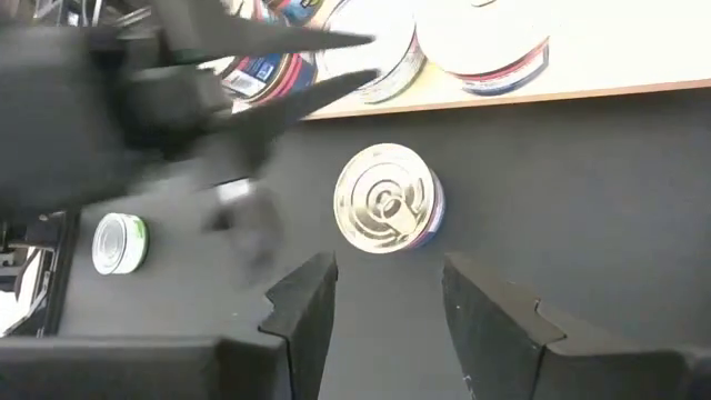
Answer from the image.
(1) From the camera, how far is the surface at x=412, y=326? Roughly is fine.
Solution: 294mm
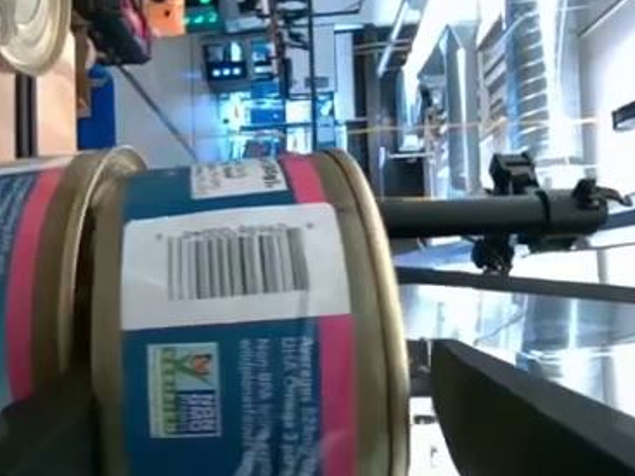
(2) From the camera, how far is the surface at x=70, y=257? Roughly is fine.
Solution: 97mm
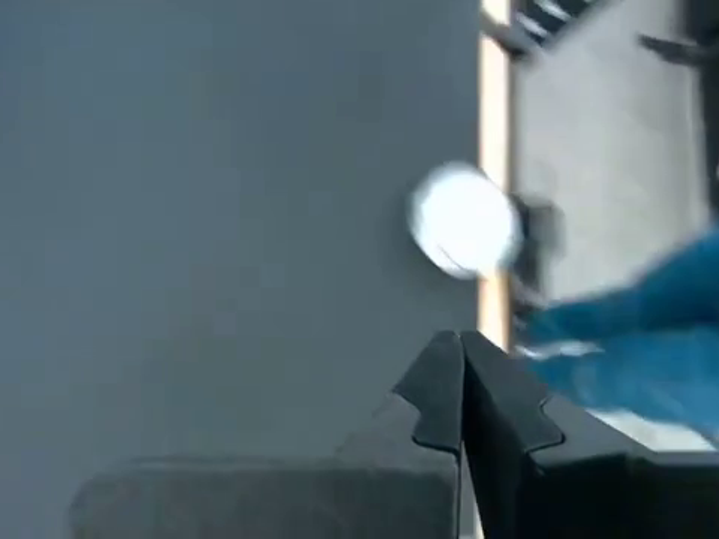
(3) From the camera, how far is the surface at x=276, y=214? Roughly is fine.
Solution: 376mm
